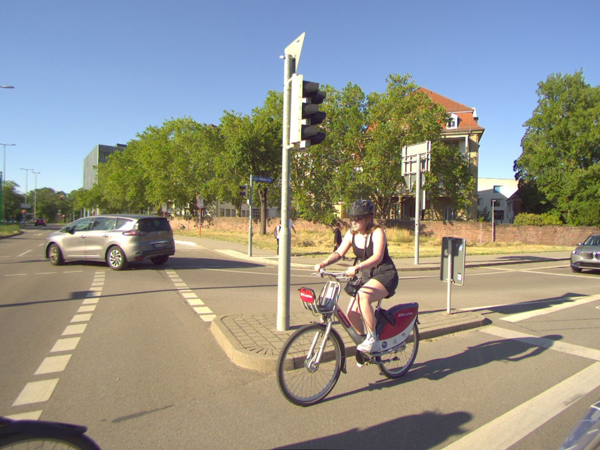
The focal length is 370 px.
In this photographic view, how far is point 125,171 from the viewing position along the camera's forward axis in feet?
203

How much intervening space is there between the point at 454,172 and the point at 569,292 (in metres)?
35.0

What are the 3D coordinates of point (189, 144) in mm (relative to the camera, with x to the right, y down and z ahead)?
(-17356, -12115, 58452)

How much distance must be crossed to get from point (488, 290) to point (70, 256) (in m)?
12.4

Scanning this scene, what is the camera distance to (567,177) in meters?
49.1

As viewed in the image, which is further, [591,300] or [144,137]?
[144,137]

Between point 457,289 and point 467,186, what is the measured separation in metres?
39.5

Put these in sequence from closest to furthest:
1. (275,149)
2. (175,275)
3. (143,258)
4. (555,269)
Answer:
1. (175,275)
2. (143,258)
3. (555,269)
4. (275,149)

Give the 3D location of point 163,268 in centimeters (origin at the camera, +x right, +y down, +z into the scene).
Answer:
(-420, 128, 1149)

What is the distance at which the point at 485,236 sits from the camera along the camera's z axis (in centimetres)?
4148

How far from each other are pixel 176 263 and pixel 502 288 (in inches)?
395

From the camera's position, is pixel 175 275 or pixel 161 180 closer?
pixel 175 275

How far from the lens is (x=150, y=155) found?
60.2 m

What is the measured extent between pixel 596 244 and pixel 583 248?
1.66 feet

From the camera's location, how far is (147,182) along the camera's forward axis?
6303cm

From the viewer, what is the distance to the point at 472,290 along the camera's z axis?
9401mm

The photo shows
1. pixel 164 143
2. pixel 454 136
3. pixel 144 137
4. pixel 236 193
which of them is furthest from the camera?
pixel 144 137

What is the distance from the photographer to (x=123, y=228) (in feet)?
36.8

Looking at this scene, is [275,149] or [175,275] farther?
[275,149]

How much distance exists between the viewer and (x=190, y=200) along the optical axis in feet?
210

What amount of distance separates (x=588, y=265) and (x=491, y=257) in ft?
17.0

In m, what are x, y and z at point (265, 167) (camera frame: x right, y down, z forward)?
(-2.85, -4.56, 30.66)

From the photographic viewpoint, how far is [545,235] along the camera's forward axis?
40.9 m
